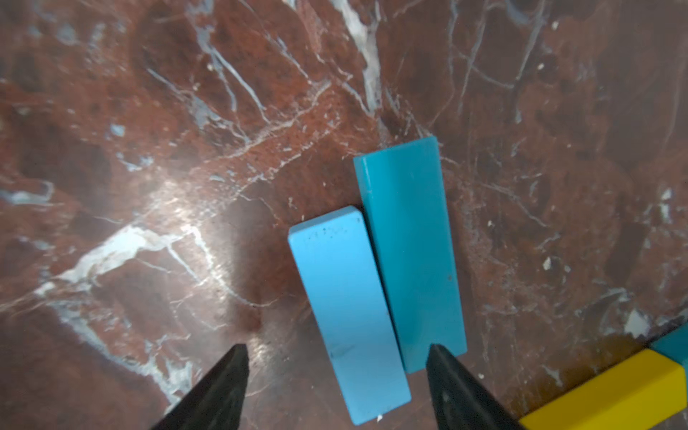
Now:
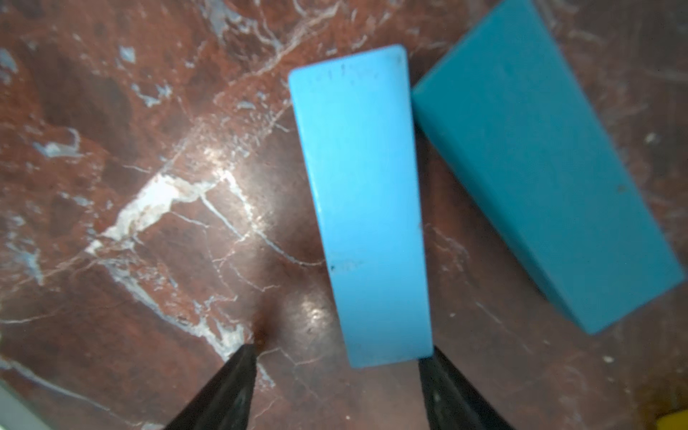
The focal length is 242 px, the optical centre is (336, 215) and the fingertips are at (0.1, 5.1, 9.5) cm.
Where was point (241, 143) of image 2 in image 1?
[209, 206]
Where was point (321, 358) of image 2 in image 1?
[264, 389]
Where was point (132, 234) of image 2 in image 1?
[90, 277]
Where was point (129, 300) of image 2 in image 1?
[74, 341]
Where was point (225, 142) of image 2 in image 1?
[196, 204]
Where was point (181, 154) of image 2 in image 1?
[154, 211]
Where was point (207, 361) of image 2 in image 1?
[150, 401]
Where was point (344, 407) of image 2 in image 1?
out of view
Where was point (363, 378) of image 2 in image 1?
[300, 404]
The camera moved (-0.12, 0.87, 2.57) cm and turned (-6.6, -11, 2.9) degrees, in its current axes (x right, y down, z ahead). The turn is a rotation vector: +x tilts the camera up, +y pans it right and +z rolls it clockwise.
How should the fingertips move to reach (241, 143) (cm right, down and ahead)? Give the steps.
In image 1: (209, 206)
Lens distortion: small
Corrected for the turn = (209, 206) rotated by (6.6, 11, -2.9) degrees = (262, 184)
Disparity in y = 184 - 143 = 41 px
Pixels from centre = 184 - 215 = -31 px
Depth = (focal length × move down - pixels from centre × move ahead) / disparity = (242 × 0.87 - (-31) × 2.57) / 41 = (210.54 - (-79.67)) / 41 = 290.21 / 41 = 7.1 cm
Right of the camera = (x - centre x) × depth / focal length = (241 - 336) × 7.1 / 242 = -2.8 cm
Down from the camera = (y - centre y) × depth / focal length = (143 - 215) × 7.1 / 242 = -2.1 cm
From the fingertips = (right, down, depth) - fingertips = (-2.8, -2.1, 7.1) - (0.1, 5.1, 9.5) = (-2.9, -7.2, -2.4) cm
Between the fingers? no
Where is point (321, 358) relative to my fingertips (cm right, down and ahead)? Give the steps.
In image 1: (264, 389)
Lens distortion: small, but non-square pixels can throw off triangulation
Estimated depth ≈ 10.0 cm
Right of the camera ≈ -0.6 cm
Down from the camera ≈ 5.5 cm
From the fingertips = (right, down, depth) - fingertips = (-0.6, 5.5, 10.0) - (0.1, 5.1, 9.5) = (-0.7, 0.4, 0.5) cm
Between the fingers? yes
